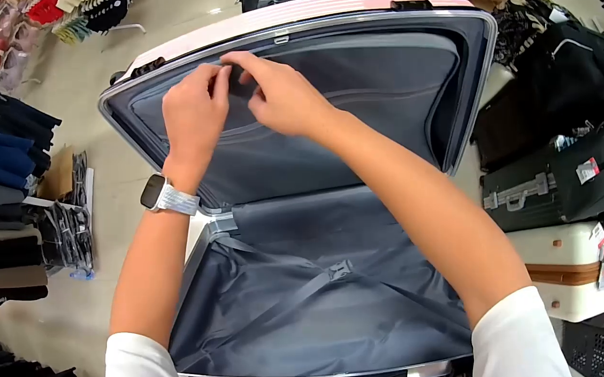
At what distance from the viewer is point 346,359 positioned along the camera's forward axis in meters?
0.465

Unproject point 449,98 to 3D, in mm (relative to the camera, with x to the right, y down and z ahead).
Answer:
(262, -166, 468)

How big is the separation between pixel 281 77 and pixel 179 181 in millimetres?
160

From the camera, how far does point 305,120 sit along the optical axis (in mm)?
304

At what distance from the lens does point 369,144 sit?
28.7 centimetres

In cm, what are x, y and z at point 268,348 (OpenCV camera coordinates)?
(-6.6, 31.5, 52.1)

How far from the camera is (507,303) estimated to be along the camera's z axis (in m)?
0.183

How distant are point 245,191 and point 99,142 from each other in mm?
1478

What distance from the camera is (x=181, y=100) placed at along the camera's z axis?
28.4cm

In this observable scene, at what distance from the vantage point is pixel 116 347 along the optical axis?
21.7cm

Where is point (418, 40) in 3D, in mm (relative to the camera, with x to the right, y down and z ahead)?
(156, -202, 340)

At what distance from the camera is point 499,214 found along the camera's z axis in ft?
3.745

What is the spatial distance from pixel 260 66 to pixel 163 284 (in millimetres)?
260

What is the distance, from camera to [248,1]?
0.629 metres

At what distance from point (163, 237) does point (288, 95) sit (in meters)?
0.203

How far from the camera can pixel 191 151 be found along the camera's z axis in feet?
1.003
